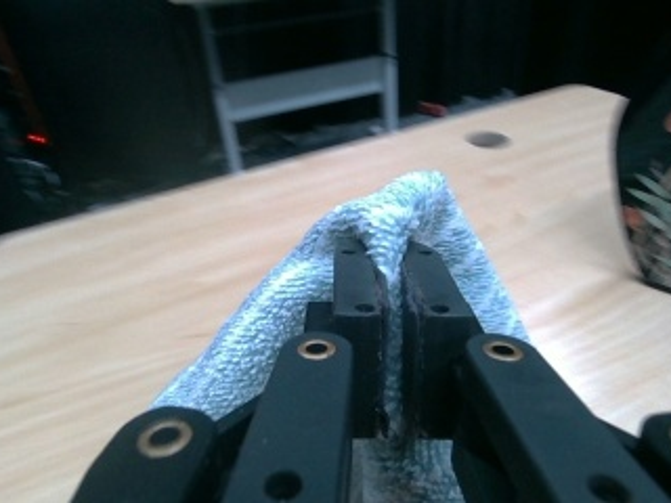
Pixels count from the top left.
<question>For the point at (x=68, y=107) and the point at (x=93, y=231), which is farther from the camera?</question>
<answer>the point at (x=68, y=107)</answer>
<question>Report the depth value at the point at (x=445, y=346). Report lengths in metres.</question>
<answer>approx. 0.08 metres</answer>
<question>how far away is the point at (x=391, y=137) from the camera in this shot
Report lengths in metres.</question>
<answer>approx. 0.58 metres</answer>
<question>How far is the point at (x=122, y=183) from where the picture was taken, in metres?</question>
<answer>approx. 1.71 metres</answer>
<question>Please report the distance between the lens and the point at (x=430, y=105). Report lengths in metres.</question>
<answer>approx. 2.24 metres</answer>
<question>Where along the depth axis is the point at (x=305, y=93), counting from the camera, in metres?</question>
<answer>approx. 1.85 metres</answer>
